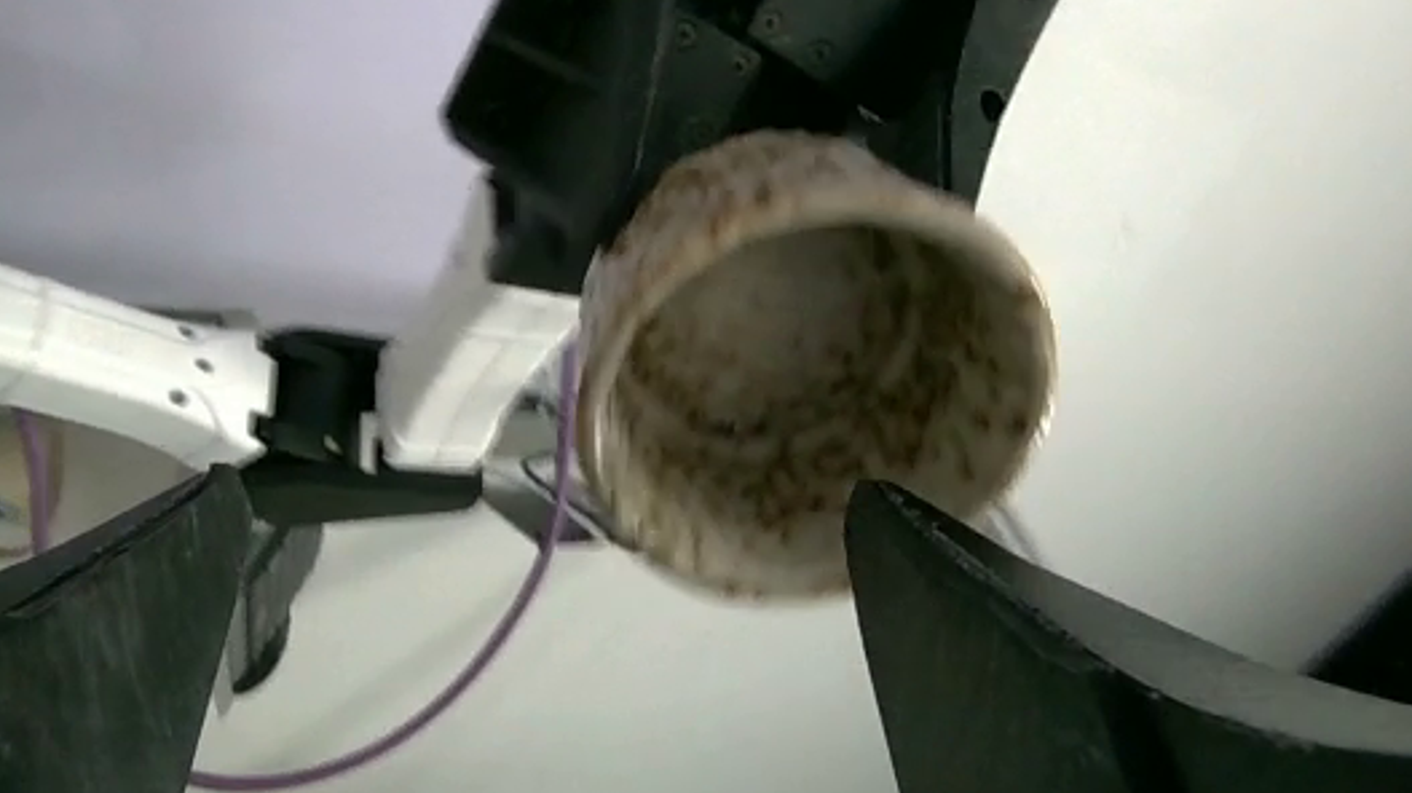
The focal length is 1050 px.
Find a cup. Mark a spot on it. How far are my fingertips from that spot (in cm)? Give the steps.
Where the fingertips would meet: at (544, 493), depth ≈ 14.9 cm
Cup: at (807, 322), depth ≈ 18.3 cm
Forward = object depth - fingertip depth = 18.3 - 14.9 = 3.4 cm
Right of the fingertips ≈ 4.5 cm
Down from the fingertips ≈ -2.6 cm
Straight-line distance = √(forward² + right² + down²) = √(3.4² + 4.5² + (-2.6)²) = 6.2 cm
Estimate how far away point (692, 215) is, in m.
0.148
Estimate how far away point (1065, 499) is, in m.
1.264
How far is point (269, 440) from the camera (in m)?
0.519
